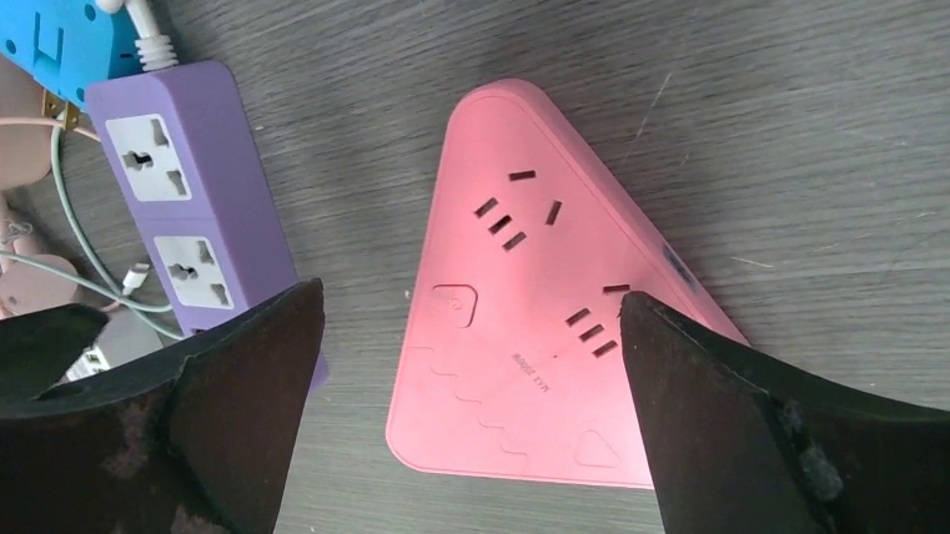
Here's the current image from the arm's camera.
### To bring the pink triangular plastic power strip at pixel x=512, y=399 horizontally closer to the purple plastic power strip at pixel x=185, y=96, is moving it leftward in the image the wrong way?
no

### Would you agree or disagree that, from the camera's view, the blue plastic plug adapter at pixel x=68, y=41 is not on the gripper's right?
agree

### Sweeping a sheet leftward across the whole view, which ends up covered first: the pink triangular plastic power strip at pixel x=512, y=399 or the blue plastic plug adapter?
the pink triangular plastic power strip

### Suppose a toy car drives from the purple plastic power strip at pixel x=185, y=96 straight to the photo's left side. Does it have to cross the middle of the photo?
no

